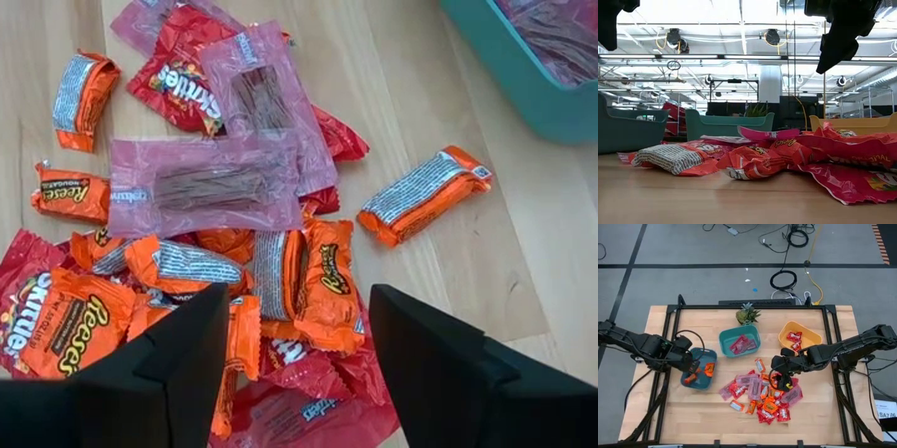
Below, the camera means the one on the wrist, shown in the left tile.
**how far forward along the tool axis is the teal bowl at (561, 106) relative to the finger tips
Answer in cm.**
11.6 centimetres forward.

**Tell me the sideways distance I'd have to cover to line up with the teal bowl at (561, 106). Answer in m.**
About 0.141 metres right, I think.

